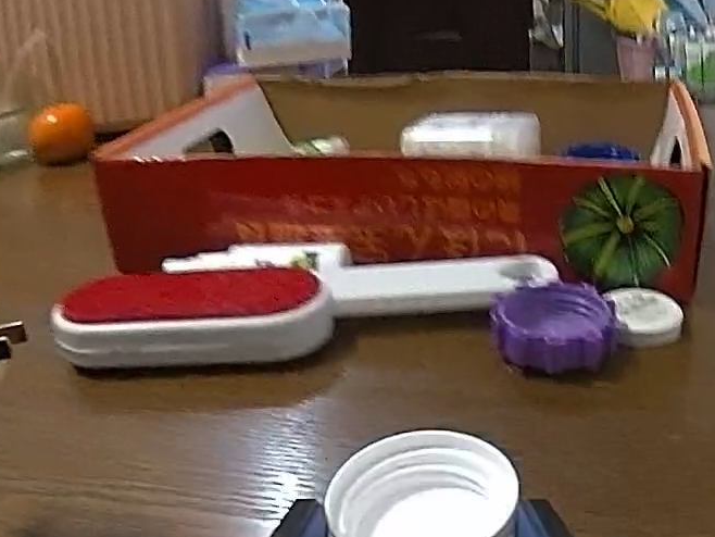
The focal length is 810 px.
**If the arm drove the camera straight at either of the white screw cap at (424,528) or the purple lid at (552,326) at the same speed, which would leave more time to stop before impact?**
the purple lid

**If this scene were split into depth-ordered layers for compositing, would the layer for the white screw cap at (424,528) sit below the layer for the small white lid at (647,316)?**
no

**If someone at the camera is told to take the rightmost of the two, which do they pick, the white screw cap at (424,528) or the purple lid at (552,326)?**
the purple lid

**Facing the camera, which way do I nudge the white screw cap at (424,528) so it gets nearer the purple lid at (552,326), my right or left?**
left

